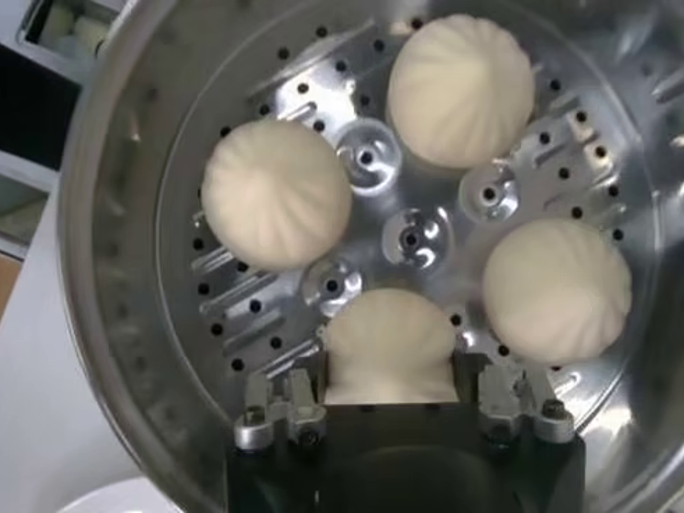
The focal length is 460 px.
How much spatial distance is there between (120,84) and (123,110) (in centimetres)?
1.3

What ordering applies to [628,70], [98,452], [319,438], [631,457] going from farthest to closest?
[98,452] > [628,70] > [631,457] > [319,438]

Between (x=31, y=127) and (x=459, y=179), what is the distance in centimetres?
86.5

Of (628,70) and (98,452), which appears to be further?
(98,452)

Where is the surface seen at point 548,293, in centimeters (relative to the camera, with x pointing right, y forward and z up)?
(9.9, 21.3, -1.8)

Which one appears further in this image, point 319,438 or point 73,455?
point 73,455

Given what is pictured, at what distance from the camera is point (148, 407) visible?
208 mm

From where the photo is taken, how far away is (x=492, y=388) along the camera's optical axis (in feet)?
0.541

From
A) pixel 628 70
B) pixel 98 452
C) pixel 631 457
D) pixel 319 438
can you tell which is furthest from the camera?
pixel 98 452

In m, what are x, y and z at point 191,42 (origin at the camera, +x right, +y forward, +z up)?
(-0.069, 0.218, 0.098)

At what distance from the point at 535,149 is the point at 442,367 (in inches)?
5.03

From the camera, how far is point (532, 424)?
14.8 centimetres

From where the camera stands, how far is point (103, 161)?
0.669 feet

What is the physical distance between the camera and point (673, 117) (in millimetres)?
207

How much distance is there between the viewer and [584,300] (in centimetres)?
20.4

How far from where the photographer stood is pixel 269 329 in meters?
0.258

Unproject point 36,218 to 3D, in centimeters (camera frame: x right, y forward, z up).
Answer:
(-66.1, 105.0, 8.3)

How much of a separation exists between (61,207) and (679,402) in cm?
27.6

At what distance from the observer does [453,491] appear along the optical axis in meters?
0.121

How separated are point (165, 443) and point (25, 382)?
0.298m

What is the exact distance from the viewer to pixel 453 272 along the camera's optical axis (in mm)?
248

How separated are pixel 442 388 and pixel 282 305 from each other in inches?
3.83

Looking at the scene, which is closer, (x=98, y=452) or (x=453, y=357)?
(x=453, y=357)
